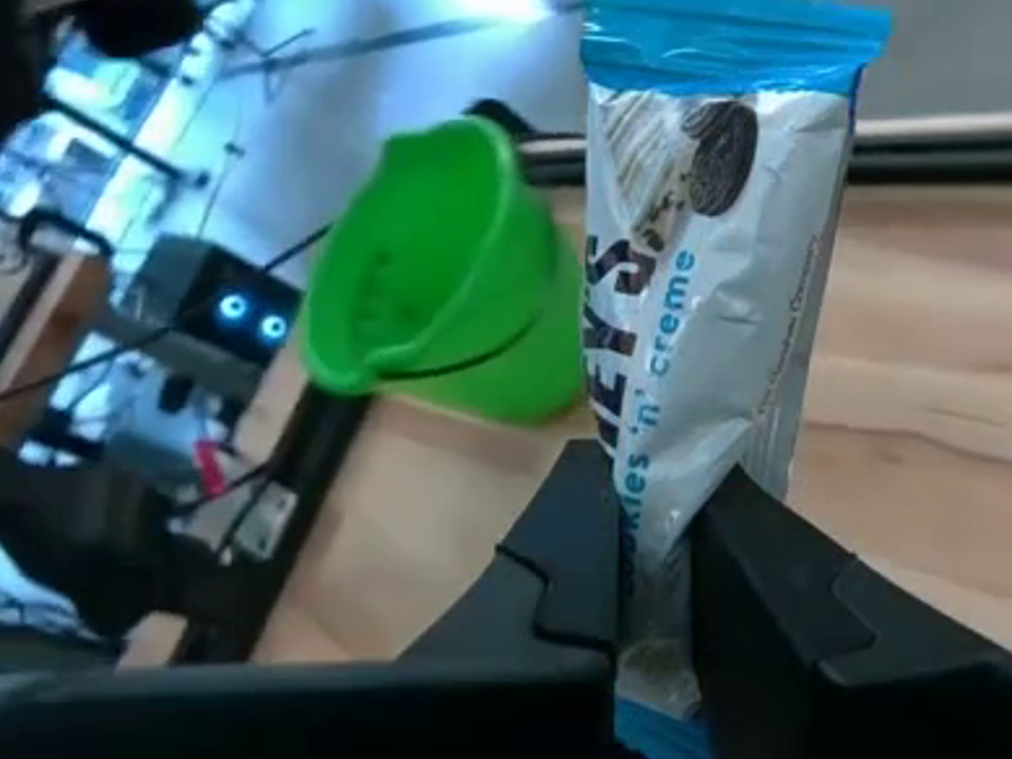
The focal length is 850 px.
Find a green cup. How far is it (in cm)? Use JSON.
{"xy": [438, 321], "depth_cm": 40.0}
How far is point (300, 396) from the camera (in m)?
0.695
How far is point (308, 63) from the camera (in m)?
3.734
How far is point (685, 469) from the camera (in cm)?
8.8
